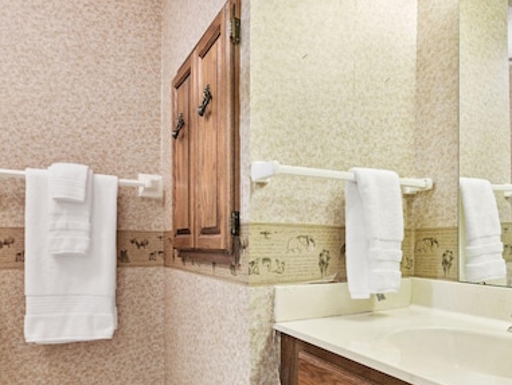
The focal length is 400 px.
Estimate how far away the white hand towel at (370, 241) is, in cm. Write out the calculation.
Opposite edges: (373, 168), (376, 296)
Real span: about 36.8 cm
Span in the image = sqrt((376 - 373)^2 + (296 - 168)^2) = 128 px
Distance from the camera = focal length * real span / span in the image = 400 * 36.8 / 128 = 115.0 cm
